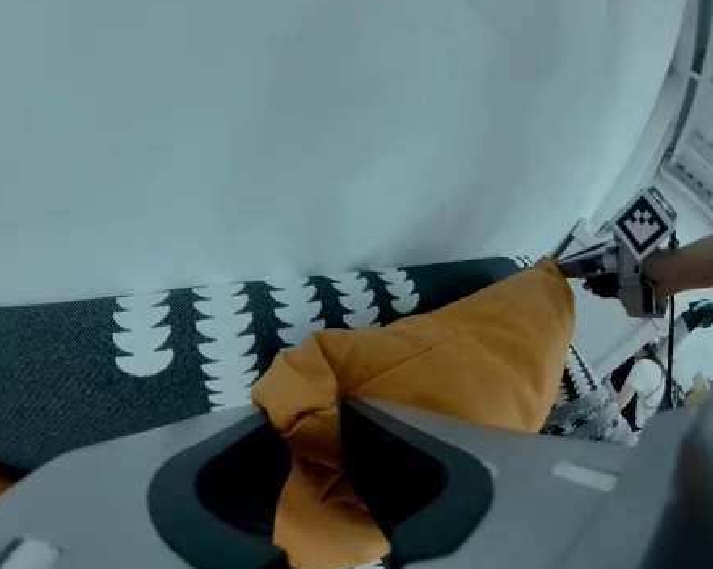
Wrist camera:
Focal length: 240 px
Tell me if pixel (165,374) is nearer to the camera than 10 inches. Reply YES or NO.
YES
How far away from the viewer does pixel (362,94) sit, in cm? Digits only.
14.8
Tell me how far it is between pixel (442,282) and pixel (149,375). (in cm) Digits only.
29.9
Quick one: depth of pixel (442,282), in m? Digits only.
0.282
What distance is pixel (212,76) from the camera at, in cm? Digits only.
9.7
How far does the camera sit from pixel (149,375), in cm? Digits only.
13.3
